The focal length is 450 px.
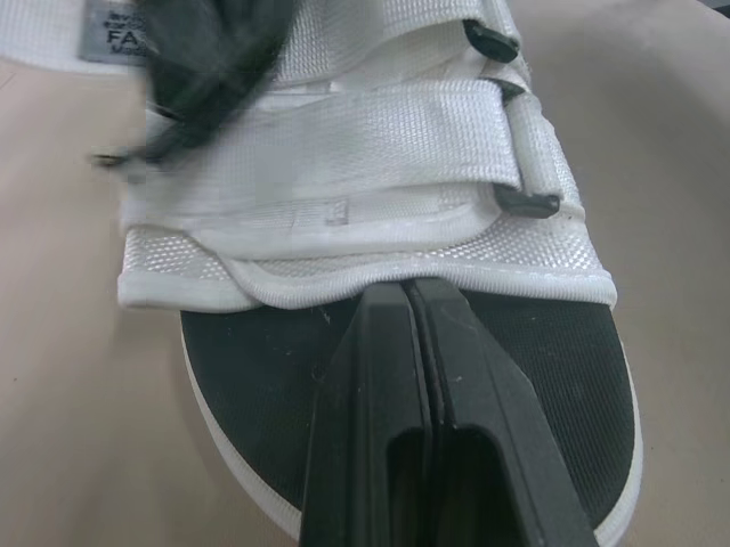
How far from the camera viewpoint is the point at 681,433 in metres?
0.09

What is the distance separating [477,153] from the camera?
9.7 centimetres

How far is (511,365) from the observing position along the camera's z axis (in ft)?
0.23

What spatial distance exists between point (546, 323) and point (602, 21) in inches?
7.10

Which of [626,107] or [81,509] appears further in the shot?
[626,107]

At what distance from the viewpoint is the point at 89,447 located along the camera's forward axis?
100 millimetres

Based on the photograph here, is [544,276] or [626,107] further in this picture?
[626,107]

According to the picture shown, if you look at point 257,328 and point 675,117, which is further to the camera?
point 675,117

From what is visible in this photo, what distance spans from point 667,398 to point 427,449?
65mm

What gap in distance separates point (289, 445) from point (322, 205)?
0.05m

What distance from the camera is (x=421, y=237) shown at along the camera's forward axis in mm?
98

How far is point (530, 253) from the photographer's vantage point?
9.9cm

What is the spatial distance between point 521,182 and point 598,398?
0.157ft

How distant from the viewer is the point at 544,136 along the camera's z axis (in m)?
0.10

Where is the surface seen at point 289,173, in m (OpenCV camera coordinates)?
(-0.019, -0.022, 0.105)

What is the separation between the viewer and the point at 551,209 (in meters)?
0.10

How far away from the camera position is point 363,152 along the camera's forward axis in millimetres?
102

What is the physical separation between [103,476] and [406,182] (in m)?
0.09

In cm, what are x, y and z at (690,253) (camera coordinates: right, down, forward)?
(8.4, -0.4, 11.6)

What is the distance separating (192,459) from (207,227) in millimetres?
52

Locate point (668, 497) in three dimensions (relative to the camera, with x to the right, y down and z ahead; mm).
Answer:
(55, 42, 81)
